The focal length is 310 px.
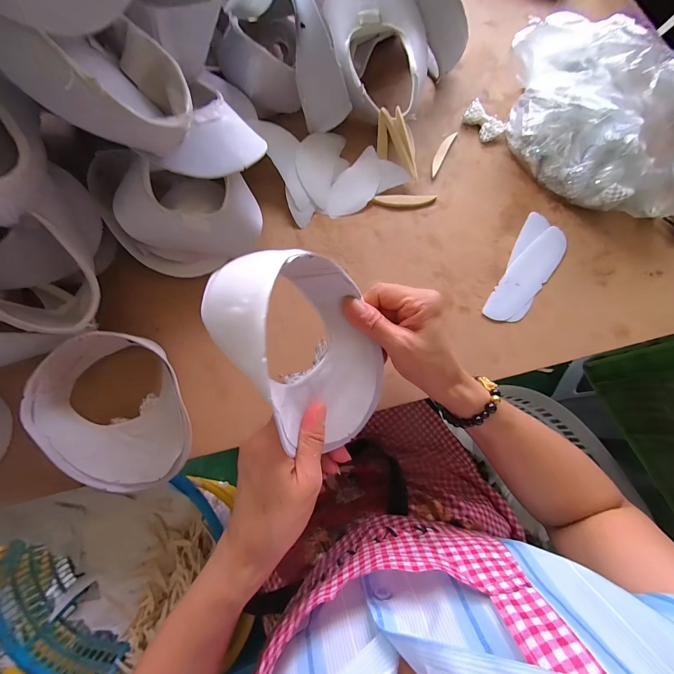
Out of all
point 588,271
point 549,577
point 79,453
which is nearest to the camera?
point 549,577

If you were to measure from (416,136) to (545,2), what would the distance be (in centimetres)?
35.4

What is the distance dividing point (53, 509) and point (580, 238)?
1.150m

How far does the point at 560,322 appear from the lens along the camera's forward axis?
0.355m

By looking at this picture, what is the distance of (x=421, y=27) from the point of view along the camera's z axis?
376 mm

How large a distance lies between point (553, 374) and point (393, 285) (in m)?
1.149

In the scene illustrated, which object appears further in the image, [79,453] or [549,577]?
[79,453]

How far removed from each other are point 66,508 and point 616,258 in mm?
1168

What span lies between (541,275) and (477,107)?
0.244 metres

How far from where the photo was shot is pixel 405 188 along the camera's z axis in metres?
0.392

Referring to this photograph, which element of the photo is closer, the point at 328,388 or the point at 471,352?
the point at 328,388

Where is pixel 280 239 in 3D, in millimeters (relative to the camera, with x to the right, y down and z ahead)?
(-67, -115, 369)

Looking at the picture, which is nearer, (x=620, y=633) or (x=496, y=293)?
(x=620, y=633)

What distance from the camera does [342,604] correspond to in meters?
0.222

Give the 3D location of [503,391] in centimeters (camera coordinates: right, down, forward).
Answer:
(47.3, 15.5, 88.3)

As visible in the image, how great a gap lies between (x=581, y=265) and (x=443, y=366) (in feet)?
0.869

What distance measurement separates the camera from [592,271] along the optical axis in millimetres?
367

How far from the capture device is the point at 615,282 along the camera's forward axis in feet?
1.183

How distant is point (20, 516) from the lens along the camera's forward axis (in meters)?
0.695

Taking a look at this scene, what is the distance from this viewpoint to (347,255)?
0.369 meters

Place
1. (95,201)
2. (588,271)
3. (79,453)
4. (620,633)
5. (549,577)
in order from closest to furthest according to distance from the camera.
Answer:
(620,633), (549,577), (79,453), (95,201), (588,271)

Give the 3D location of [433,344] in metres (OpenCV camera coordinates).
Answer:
(0.074, 0.006, 0.239)

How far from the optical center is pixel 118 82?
9.11 inches
